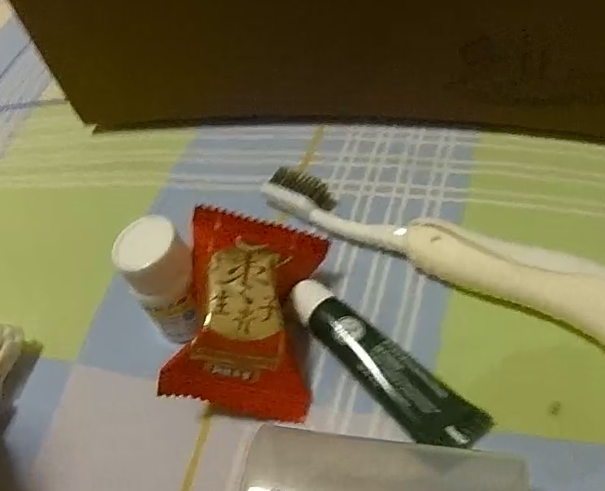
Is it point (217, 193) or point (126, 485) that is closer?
point (126, 485)

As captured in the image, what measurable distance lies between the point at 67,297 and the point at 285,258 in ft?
0.379

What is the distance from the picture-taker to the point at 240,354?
190 millimetres

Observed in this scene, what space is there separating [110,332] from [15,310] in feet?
0.206

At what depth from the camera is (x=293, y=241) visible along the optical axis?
0.701 ft

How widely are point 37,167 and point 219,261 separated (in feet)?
0.633

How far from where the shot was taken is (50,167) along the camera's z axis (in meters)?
0.329

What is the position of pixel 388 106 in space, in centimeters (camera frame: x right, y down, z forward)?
(3.7, -6.4, 27.0)

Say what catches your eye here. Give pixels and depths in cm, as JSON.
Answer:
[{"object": "white pill bottle", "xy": [158, 278], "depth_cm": 20.1}, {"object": "dark green tube", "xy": [398, 371], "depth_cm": 18.7}, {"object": "brown cardboard box", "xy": [402, 10], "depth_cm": 22.5}, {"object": "red snack packet", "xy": [240, 323], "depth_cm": 19.2}, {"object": "toothbrush", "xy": [484, 266], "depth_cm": 20.5}]

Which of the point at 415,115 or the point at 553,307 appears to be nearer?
the point at 553,307

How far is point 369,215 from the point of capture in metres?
0.249

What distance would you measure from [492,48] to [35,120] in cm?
28.5

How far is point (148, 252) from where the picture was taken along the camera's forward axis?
20.1 centimetres

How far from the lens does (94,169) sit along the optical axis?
31.5 cm

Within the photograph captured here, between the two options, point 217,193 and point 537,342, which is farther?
point 217,193

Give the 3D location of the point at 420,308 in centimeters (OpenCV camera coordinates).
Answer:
(4.3, 2.2, 21.5)

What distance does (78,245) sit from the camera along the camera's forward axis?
0.923 feet

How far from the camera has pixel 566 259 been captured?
0.197 metres
